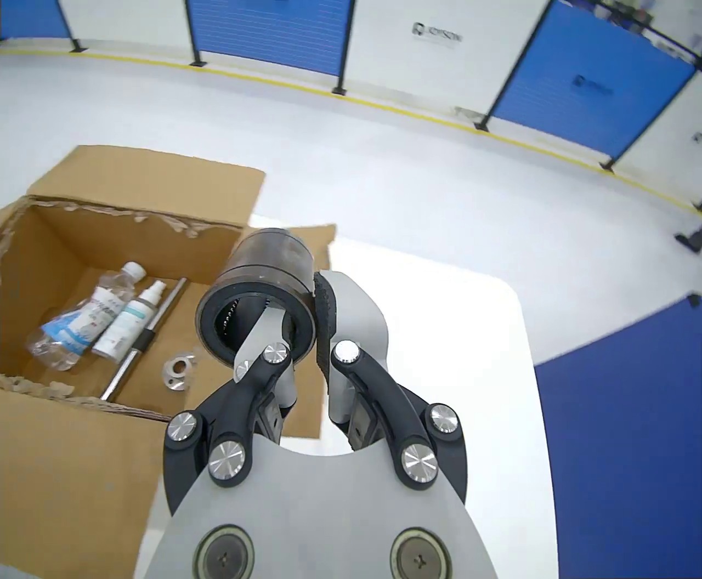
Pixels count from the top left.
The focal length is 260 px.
Estimate how far from the lens the surface at 243,88 is.
A) 15ft
B) 7ft
B
Taking the surface at 120,348 as the closer one, how much farther is the surface at 372,55?
A) 3ft
B) 4ft
C) 6ft
C
Looking at this photo, what's the depth of the surface at 486,206?
A) 17ft
B) 6ft
C) 8ft
D) 12ft
B
Measured from the camera, is the surface at 51,51 farther than the surface at 432,155?
A) No
B) Yes
B
